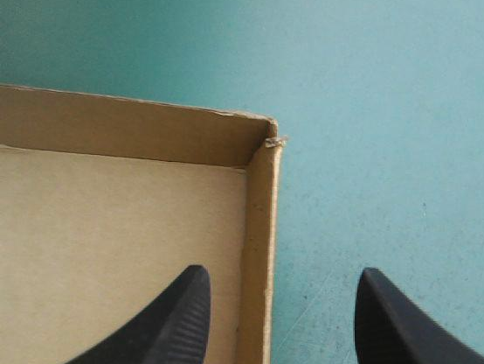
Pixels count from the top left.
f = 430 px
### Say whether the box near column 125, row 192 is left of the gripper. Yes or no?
Yes.

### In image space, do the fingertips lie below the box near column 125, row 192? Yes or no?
Yes.

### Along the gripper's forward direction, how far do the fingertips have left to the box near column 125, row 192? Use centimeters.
Around 19.1 cm.

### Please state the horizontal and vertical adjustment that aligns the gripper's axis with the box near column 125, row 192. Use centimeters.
Left by 11.4 cm, then down by 4.5 cm.

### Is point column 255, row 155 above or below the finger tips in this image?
Above.

